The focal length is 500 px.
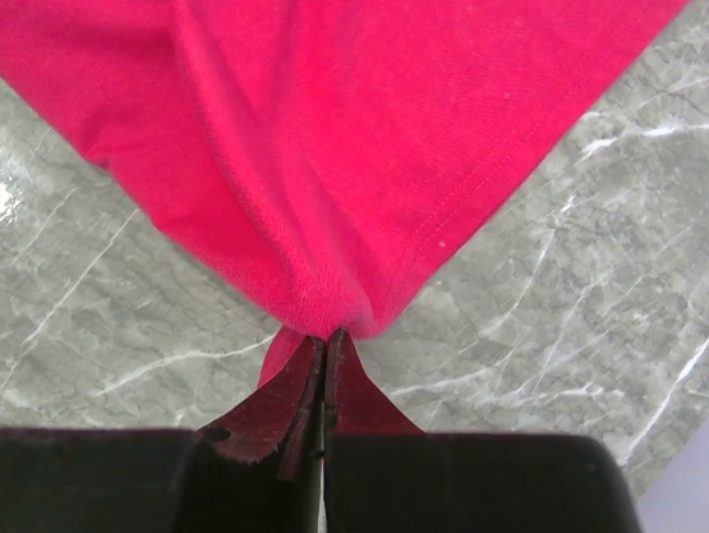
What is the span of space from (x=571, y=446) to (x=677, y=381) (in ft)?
1.046

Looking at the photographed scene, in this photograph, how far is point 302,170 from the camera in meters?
0.211

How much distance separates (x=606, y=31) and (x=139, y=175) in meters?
0.226

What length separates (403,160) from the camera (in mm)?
226

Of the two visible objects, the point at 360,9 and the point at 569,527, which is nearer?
the point at 569,527

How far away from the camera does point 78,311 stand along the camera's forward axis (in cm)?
19.9

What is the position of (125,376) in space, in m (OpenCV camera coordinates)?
(-0.096, 0.046, 0.208)

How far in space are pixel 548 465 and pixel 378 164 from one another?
20.0 centimetres

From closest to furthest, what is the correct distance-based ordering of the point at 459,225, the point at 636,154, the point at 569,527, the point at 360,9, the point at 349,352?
the point at 569,527 < the point at 349,352 < the point at 360,9 < the point at 459,225 < the point at 636,154

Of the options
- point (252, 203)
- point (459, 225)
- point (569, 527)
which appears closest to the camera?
point (569, 527)

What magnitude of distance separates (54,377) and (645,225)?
0.972 feet

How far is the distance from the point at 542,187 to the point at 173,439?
0.811 feet

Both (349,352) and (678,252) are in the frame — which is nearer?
(349,352)

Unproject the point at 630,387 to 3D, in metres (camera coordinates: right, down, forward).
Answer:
(0.157, 0.069, 0.284)

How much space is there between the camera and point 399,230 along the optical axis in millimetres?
226

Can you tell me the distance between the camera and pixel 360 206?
0.727ft

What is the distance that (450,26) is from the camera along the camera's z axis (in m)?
0.226

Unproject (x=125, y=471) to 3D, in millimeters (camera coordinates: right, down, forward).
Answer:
(-15, 13, 32)

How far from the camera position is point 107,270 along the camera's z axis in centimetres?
20.1

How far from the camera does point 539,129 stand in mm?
243

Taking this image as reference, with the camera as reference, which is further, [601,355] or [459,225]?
[601,355]

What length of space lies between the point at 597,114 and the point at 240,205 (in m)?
0.183

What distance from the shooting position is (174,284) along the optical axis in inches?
8.21
